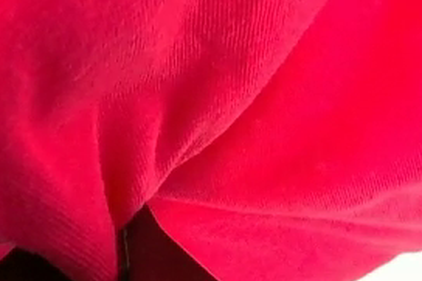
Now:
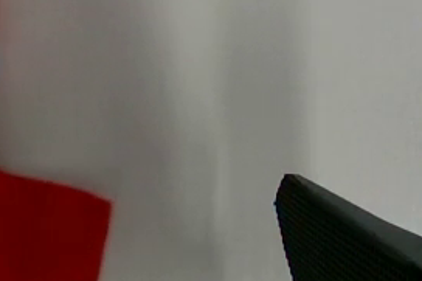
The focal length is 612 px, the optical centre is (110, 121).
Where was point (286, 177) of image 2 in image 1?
out of view
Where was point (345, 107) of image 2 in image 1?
out of view
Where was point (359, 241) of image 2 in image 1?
on the gripper
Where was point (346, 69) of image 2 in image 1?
out of view
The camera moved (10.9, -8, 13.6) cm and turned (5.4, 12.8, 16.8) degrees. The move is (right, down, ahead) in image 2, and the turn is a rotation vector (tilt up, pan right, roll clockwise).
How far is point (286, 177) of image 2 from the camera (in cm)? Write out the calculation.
In image 1: out of view, so can't triangulate
Depth ≈ 15.5 cm
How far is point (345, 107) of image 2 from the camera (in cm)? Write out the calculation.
In image 1: out of view, so can't triangulate
Depth ≈ 17.8 cm
